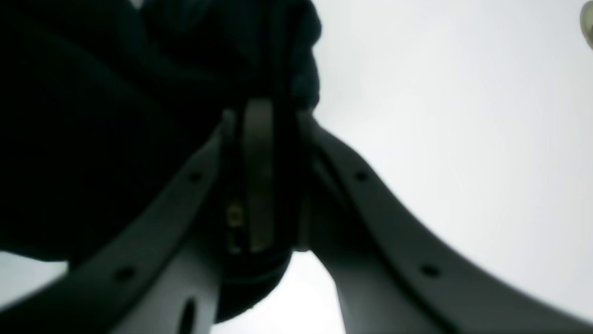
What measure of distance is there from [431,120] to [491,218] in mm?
107

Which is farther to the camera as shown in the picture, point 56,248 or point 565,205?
point 565,205

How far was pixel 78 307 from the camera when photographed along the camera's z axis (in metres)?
0.050

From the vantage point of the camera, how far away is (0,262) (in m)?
0.193

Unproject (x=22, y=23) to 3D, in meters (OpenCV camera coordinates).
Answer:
(-0.140, -0.073, 0.173)

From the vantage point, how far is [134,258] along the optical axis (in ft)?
0.199

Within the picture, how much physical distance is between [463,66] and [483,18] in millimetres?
58

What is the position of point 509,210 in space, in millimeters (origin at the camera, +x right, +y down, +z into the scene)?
(198, 40, 352)

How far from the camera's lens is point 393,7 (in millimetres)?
312

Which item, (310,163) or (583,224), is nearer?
(310,163)

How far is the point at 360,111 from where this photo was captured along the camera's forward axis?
0.296 meters

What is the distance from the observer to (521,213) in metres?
0.357

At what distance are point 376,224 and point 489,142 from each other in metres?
0.323

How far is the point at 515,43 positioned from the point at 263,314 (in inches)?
13.70

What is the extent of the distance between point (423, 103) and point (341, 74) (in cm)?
8.2

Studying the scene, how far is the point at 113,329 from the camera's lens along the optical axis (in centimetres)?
4.7

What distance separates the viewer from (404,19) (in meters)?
0.315

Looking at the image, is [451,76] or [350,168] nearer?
[350,168]

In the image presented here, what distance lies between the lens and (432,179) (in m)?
0.320

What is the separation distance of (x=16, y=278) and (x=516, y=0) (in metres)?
0.476

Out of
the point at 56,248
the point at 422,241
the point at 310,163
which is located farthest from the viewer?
the point at 56,248

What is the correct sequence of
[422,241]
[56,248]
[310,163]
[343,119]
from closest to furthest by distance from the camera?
[422,241] < [310,163] < [56,248] < [343,119]

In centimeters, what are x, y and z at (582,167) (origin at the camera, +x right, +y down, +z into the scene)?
(29.9, -0.1, 39.5)
